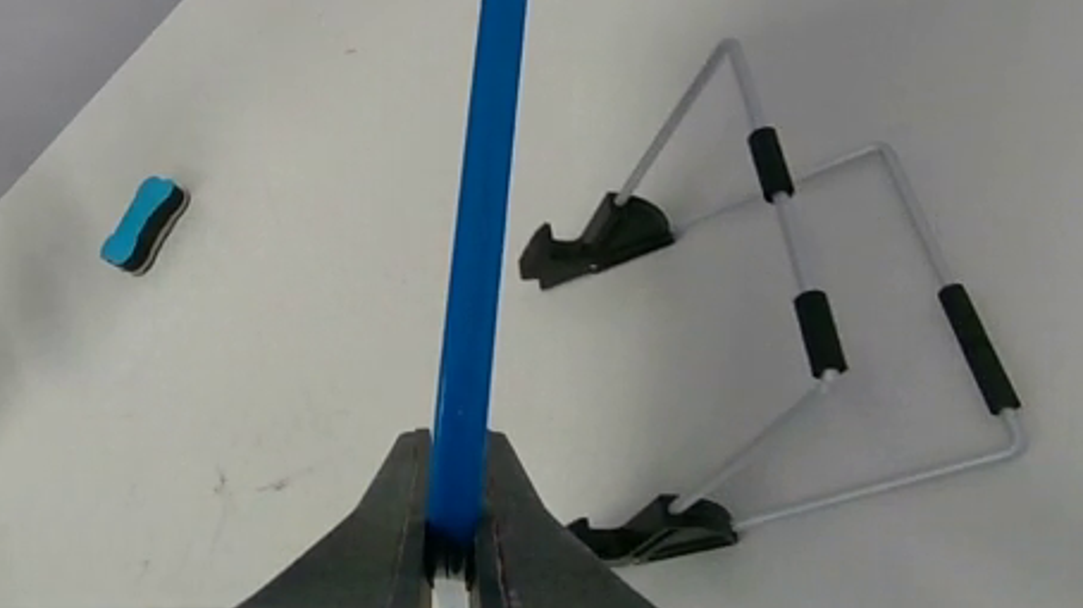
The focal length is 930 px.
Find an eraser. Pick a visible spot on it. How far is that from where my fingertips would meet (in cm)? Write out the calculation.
Where the fingertips would meet: pixel (452, 453), depth: about 14.9 cm
Eraser: pixel (158, 201), depth: about 66.0 cm
Ahead = object depth - fingertip depth = 66.0 - 14.9 = 51.1 cm
Right of the fingertips: about -21.3 cm
Down from the fingertips: about -11.9 cm
Straight-line distance = sqrt(ahead^2 + right^2 + down^2) = sqrt(51.1^2 + (-21.3)^2 + (-11.9)^2) = 56.6 cm
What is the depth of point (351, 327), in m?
0.53
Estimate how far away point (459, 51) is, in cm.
59.3
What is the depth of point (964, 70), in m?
0.41
